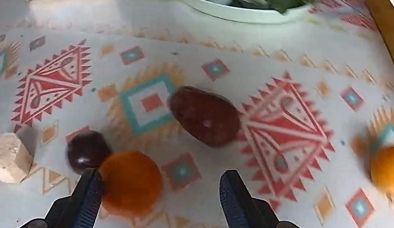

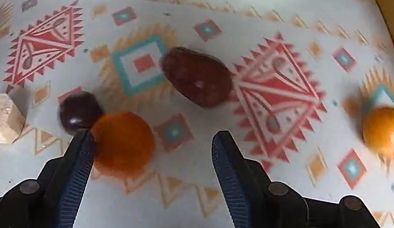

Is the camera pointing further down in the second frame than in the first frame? Yes
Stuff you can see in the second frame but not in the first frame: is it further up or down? Down
